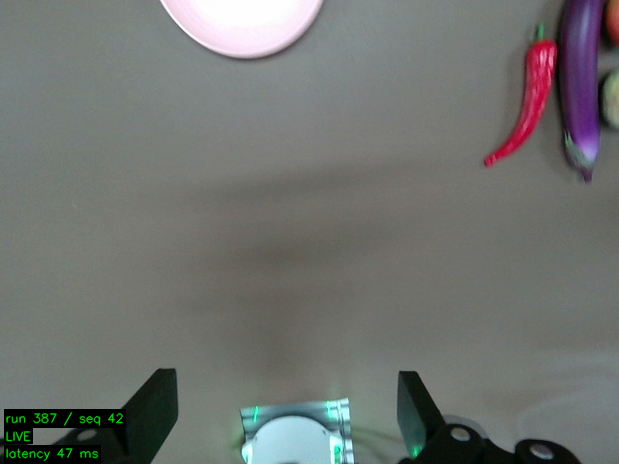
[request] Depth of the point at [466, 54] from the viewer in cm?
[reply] 46.6 cm
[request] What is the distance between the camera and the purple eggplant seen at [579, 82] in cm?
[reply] 45.9 cm
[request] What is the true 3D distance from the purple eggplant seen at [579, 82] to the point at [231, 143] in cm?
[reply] 44.3 cm
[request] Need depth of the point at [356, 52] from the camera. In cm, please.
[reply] 46.0 cm
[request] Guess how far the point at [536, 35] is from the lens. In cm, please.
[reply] 46.2 cm
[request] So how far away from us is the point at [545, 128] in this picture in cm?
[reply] 50.3 cm
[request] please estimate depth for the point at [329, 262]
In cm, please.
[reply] 56.1 cm
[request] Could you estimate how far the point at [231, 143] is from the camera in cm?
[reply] 49.4 cm
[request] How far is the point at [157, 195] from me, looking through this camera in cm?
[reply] 51.5 cm
